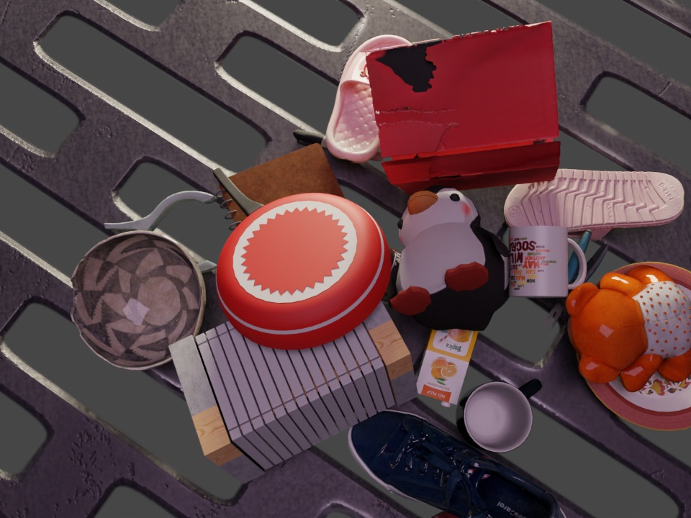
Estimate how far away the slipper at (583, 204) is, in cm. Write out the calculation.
Opposite edges: (504, 201), (684, 206)
Actual size parallel to the image plane ≈ 25.3 cm
Size in pixels = sqrt((684 - 504)^2 + (206 - 201)^2) = 180 px
Focal length ≈ 660 px
Depth = focal length * actual size / size in pixels = 660 * 25.3 / 180 = 92.8 cm
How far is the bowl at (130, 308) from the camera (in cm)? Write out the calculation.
Opposite edges: (138, 230), (138, 370)
Actual size parallel to the image plane ≈ 18.6 cm
Size in pixels = 370 - 230 = 140 px
Depth = focal length * actual size / size in pixels = 660 * 18.6 / 140 = 87.7 cm
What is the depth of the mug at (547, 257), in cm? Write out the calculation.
Opposite edges: (509, 262), (586, 262)
Actual size parallel to the image plane ≈ 10.2 cm
Size in pixels = 586 - 509 = 77 px
Depth = focal length * actual size / size in pixels = 660 * 10.2 / 77 = 87.4 cm
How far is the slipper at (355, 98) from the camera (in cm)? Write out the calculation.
Opposite edges: (383, 34), (347, 160)
Actual size parallel to the image plane ≈ 19.1 cm
Size in pixels = sqrt((383 - 347)^2 + (160 - 34)^2) = 131 px
Depth = focal length * actual size / size in pixels = 660 * 19.1 / 131 = 96.2 cm
